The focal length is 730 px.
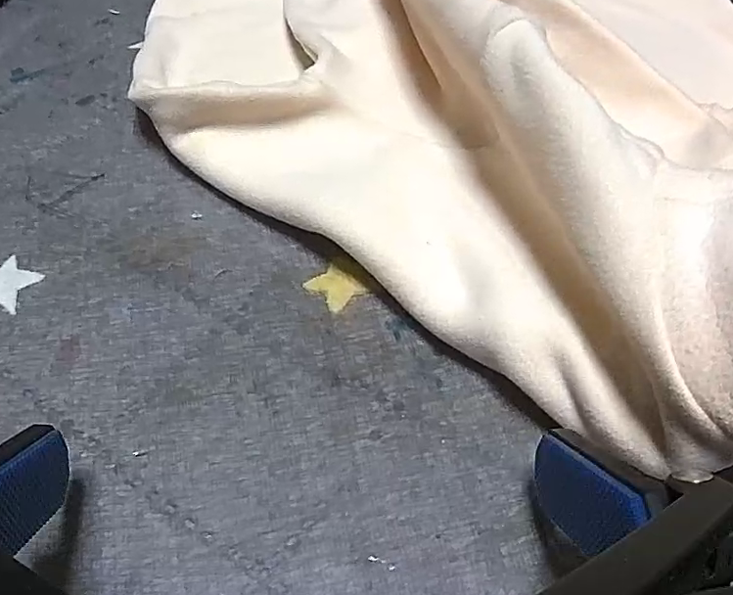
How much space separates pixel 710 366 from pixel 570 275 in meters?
0.046

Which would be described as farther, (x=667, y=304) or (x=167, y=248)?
(x=167, y=248)

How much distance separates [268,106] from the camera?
0.229 m

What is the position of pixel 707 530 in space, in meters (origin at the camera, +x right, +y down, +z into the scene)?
(0.044, 0.030, 0.083)

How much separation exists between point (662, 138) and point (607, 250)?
0.091 meters

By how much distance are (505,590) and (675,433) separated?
0.050 metres

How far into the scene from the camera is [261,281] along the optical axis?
8.20 inches

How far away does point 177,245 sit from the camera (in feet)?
0.715

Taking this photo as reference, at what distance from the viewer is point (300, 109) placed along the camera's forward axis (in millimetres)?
231

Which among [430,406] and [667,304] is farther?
[430,406]

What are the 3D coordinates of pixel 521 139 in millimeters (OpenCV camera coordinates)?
(37, -36, 165)

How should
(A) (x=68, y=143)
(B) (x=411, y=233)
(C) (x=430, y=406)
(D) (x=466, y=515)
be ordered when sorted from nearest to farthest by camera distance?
(D) (x=466, y=515) < (C) (x=430, y=406) < (B) (x=411, y=233) < (A) (x=68, y=143)

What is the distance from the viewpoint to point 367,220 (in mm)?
205

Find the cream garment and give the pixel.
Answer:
(494,157)

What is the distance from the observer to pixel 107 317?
0.198 metres

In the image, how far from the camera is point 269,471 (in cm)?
16.8

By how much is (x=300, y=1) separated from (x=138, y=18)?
88mm

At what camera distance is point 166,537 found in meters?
0.155
